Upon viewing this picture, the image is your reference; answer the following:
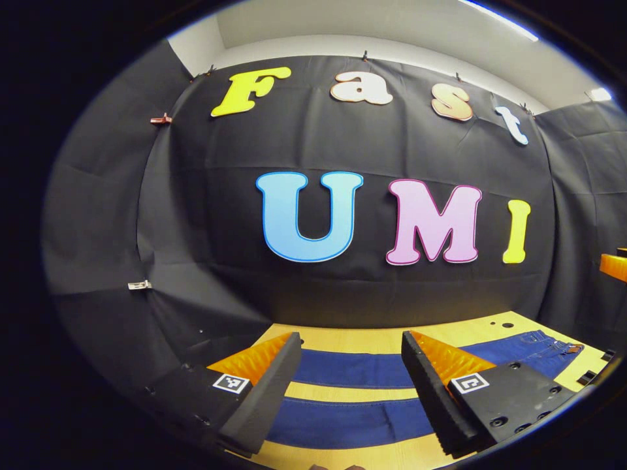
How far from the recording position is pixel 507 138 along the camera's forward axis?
0.502 metres

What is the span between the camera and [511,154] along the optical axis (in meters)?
0.507

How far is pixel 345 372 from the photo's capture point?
50.0cm

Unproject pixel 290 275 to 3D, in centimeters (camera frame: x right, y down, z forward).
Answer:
(-8.1, 15.2, 69.2)

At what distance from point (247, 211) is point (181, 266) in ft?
1.180

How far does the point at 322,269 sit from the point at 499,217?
705 millimetres

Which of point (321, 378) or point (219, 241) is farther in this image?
point (219, 241)

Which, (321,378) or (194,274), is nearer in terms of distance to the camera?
(321,378)

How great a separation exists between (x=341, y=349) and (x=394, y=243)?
463 millimetres

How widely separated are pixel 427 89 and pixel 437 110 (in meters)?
0.134

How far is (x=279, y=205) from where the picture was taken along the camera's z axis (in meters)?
0.650

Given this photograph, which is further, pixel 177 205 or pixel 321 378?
pixel 177 205

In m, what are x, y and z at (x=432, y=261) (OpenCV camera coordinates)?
(0.395, 0.102, 0.614)

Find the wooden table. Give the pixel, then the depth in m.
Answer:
[353, 339], 0.691 m

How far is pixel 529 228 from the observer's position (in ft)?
1.741

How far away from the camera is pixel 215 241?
0.709m

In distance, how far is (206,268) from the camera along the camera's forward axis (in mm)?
732

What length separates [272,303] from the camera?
2.478 ft
